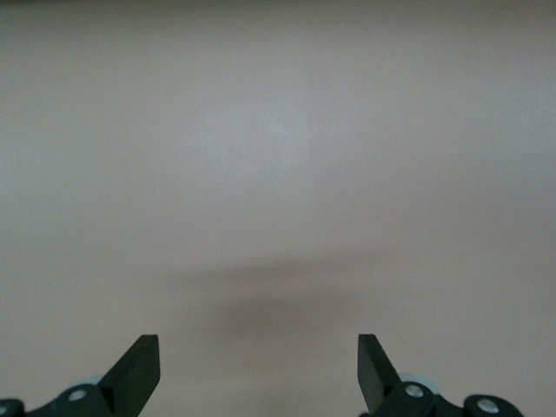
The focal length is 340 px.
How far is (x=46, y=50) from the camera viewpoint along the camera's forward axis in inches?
22.20

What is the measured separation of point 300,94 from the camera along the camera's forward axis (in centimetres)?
57.8

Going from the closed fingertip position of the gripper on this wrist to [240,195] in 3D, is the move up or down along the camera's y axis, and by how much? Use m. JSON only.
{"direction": "up", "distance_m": 0.092}

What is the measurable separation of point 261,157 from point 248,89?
11.9 cm

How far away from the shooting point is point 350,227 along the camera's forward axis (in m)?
0.597

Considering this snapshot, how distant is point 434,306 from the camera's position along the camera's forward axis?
0.610m

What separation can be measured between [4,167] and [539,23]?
955 millimetres

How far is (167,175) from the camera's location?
1.915 feet

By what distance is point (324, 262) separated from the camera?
1.971 ft

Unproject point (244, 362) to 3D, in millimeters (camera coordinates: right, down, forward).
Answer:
(-66, 274, 611)

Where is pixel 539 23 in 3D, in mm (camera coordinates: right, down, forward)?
(445, -324, 577)

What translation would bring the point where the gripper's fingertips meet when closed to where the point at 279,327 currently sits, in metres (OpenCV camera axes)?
(0.008, 0.145, 0.443)

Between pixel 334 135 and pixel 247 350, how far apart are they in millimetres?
414

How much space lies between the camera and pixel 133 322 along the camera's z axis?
1.973 feet

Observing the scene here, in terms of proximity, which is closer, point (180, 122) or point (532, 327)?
point (180, 122)

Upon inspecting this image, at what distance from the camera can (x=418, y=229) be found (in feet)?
1.968

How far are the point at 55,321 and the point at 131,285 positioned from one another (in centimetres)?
15.3

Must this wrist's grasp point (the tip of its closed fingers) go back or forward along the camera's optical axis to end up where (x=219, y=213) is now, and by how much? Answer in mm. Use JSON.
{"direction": "forward", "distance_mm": 426}

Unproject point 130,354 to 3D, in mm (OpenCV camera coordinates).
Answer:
(-59, 56, 130)

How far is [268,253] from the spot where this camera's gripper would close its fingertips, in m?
0.433

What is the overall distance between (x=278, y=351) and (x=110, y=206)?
15.54 inches

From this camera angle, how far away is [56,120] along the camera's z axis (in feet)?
1.879

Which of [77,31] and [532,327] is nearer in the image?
[77,31]

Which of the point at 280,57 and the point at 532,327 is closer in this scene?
the point at 280,57

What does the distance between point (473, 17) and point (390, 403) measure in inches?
26.95
